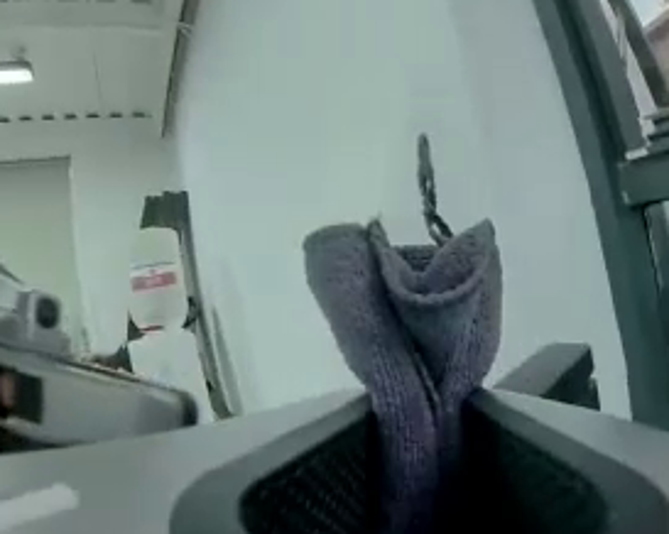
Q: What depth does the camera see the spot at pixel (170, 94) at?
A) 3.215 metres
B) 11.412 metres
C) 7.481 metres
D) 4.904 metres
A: A) 3.215 metres
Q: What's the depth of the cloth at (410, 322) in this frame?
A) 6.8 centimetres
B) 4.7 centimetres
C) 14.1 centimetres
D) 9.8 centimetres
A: D) 9.8 centimetres
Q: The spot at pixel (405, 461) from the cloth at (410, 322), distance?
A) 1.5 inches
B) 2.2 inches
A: A) 1.5 inches
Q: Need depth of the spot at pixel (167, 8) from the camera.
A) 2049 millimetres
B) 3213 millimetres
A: A) 2049 millimetres
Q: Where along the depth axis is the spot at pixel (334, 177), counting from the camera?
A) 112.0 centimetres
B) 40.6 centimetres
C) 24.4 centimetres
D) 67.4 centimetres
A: D) 67.4 centimetres
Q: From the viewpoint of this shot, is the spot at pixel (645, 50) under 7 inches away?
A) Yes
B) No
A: B) No
